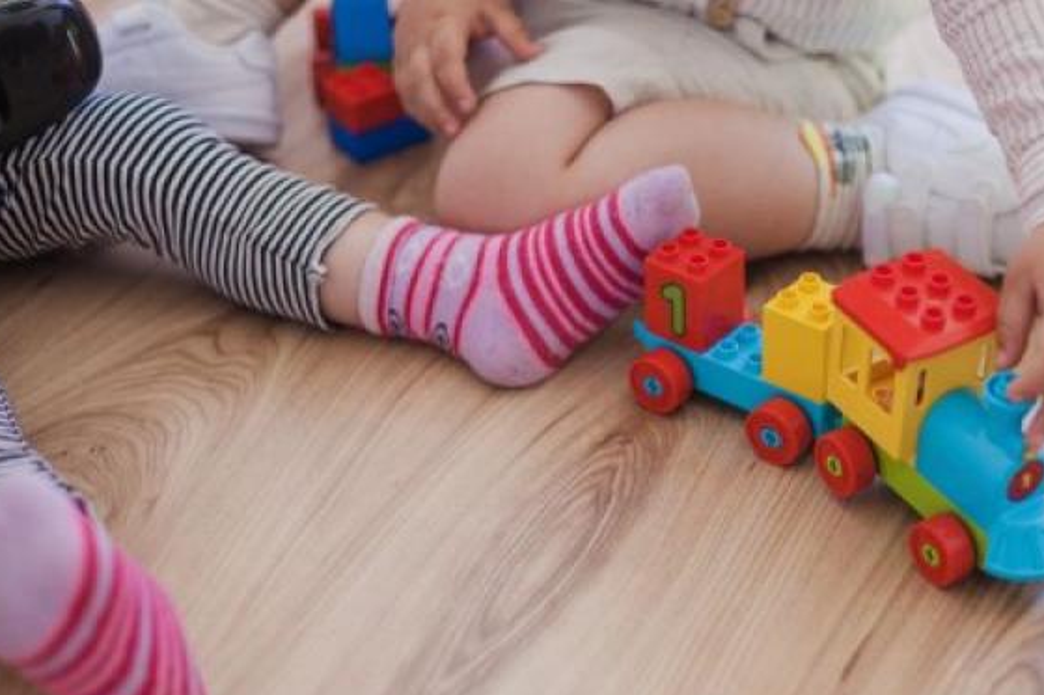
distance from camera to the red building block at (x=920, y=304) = 76.5 cm.
